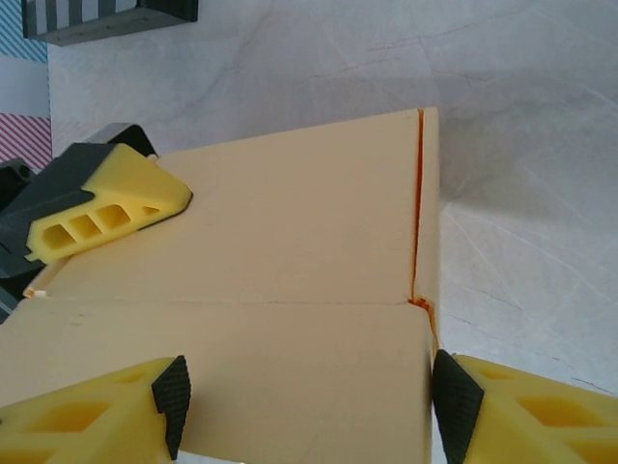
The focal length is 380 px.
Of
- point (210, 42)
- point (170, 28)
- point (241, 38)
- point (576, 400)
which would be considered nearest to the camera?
point (576, 400)

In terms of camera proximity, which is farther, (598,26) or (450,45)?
(450,45)

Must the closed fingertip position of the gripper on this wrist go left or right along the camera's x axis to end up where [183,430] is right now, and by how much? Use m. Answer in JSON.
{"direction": "left", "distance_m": 0.030}

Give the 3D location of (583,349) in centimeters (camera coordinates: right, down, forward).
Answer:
(11.1, 4.6, 14.9)

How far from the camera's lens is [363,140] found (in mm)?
157

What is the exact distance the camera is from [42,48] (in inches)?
24.04

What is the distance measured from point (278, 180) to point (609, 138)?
0.124 meters

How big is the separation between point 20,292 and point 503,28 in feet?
0.767

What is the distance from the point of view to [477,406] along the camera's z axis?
70 mm

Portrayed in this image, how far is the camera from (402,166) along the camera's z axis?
0.450 ft

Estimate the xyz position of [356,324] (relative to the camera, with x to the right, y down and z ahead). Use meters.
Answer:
(0.013, 0.023, 0.097)

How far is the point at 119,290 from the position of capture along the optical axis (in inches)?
5.29

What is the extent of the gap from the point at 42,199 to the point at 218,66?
0.190 m

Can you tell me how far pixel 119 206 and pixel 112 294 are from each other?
4.0 cm

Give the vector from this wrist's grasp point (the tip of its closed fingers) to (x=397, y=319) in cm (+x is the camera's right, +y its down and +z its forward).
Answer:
(2.2, -1.3, 0.2)

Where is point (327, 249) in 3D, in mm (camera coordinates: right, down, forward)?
(7, 5, 119)

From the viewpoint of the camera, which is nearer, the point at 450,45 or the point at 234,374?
the point at 234,374

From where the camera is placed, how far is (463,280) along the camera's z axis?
7.07 inches

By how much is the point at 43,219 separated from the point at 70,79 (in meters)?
0.481

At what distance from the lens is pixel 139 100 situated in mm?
386

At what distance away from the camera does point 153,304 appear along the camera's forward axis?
0.408 feet

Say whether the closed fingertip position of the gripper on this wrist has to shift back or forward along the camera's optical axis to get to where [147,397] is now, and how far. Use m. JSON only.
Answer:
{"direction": "back", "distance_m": 0.021}

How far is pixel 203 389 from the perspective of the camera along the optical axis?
0.096m

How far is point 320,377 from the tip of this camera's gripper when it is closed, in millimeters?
4

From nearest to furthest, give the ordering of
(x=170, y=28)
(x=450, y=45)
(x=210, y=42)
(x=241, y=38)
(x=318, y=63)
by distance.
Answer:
1. (x=450, y=45)
2. (x=318, y=63)
3. (x=241, y=38)
4. (x=210, y=42)
5. (x=170, y=28)

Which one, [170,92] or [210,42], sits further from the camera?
[170,92]
